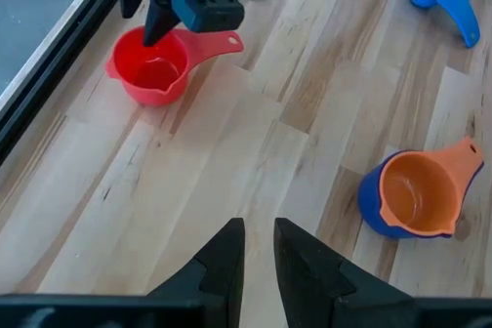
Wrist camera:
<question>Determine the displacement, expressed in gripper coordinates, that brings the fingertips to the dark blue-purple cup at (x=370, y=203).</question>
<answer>Right: 12.3cm; down: 7.3cm; forward: 18.7cm.</answer>
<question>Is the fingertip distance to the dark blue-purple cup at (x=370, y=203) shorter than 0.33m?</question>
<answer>Yes.</answer>
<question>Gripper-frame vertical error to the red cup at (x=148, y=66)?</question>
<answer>Up: 5.3cm.</answer>
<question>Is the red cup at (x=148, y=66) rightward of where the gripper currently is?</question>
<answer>No.</answer>
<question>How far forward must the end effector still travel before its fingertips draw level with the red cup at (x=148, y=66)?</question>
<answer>28.1cm.</answer>
